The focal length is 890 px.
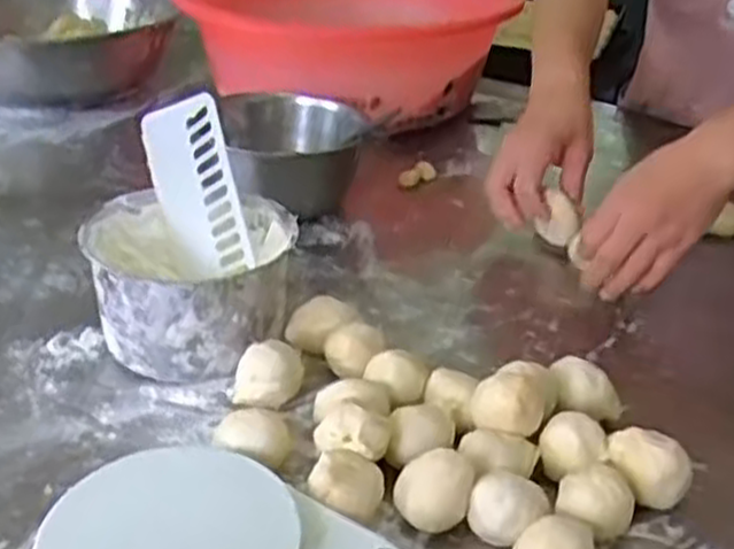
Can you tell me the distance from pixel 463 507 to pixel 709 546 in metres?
0.143

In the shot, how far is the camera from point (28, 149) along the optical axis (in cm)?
103.0

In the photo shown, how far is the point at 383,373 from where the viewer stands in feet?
1.973

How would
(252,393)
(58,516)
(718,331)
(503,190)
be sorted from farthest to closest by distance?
(503,190)
(718,331)
(252,393)
(58,516)

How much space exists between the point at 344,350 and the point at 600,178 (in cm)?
54.7

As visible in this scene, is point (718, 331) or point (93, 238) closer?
point (93, 238)

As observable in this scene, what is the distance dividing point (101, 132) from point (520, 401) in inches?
30.18

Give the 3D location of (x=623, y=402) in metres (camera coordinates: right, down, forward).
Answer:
(0.176, 0.088, 0.619)

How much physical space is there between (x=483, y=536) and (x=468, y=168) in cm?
60.1

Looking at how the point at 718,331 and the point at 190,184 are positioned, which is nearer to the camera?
the point at 190,184

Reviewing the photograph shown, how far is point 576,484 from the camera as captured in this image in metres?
0.515

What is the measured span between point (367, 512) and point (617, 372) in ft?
0.814

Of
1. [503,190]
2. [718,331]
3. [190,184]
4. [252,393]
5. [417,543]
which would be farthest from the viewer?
[503,190]

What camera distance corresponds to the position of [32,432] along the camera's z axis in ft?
1.907

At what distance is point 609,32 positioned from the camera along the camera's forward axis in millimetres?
1407

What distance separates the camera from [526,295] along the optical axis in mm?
757

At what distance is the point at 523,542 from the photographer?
1.567 feet

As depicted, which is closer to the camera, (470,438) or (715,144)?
(470,438)

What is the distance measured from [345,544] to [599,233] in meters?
0.347

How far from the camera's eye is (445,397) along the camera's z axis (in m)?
0.579

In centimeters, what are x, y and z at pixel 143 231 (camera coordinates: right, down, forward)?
(-17.4, -3.3, 68.6)

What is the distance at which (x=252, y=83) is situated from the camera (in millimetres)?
1119

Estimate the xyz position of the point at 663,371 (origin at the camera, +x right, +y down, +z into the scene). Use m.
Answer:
(0.223, 0.073, 0.682)
